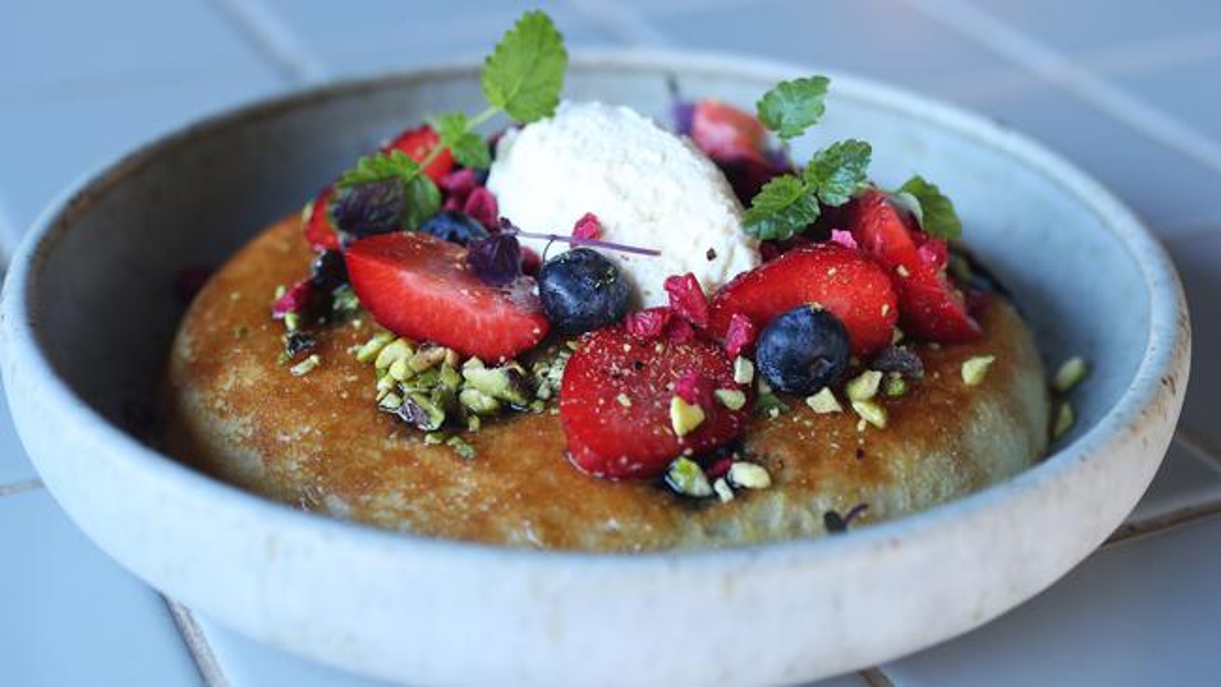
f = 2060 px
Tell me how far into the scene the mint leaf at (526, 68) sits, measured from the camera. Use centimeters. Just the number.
38
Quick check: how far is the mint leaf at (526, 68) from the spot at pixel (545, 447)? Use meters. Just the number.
0.08
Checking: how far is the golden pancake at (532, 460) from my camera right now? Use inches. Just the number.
13
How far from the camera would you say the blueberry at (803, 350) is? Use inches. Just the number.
13
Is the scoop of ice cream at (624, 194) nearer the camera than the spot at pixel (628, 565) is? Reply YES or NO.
NO
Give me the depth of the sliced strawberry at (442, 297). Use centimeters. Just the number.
36
